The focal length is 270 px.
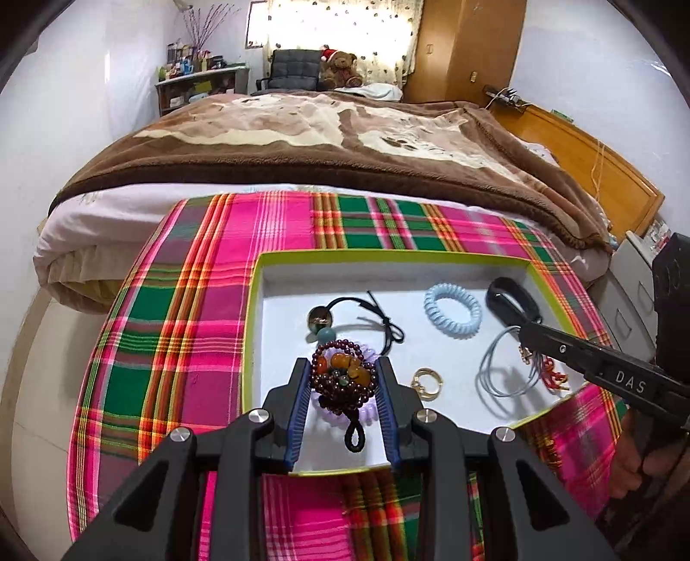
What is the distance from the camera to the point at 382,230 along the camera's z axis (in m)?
0.280

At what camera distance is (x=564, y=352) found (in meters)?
0.125

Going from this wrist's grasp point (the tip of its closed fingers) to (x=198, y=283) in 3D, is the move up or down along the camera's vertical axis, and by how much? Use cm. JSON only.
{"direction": "up", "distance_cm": 4.6}

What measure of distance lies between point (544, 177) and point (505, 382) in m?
0.999

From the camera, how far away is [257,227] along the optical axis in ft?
0.850

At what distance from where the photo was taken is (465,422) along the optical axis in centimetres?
15.2

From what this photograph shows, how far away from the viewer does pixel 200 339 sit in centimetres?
17.0

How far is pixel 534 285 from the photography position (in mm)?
231

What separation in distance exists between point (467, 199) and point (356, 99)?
4.295 feet

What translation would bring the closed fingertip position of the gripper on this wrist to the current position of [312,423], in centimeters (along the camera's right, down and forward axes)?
(-1.7, 4.0, 1.4)

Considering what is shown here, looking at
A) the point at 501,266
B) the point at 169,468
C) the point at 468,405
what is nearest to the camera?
the point at 169,468

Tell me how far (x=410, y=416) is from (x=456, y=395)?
108mm

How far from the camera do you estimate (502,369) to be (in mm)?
183

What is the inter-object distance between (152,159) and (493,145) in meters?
1.402

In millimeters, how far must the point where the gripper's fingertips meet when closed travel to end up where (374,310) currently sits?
72

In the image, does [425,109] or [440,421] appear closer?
[440,421]

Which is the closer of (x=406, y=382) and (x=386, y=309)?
(x=406, y=382)

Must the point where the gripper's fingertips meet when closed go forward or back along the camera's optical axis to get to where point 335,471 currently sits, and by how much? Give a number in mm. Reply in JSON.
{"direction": "back", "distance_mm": 29}

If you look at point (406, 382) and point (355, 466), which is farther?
point (406, 382)

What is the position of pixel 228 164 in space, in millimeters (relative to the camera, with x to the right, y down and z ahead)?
(-195, -229, 389)

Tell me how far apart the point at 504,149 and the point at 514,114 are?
0.713 metres

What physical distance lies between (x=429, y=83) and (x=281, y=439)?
2.318m

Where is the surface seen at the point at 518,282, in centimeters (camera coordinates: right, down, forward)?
(19.6, -1.7, 24.6)

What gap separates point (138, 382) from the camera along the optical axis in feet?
0.451

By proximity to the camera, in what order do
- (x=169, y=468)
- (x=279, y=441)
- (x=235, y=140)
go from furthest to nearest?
(x=235, y=140) > (x=279, y=441) > (x=169, y=468)

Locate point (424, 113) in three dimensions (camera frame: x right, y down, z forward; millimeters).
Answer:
(513, -1132, 1292)

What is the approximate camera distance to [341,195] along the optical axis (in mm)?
317
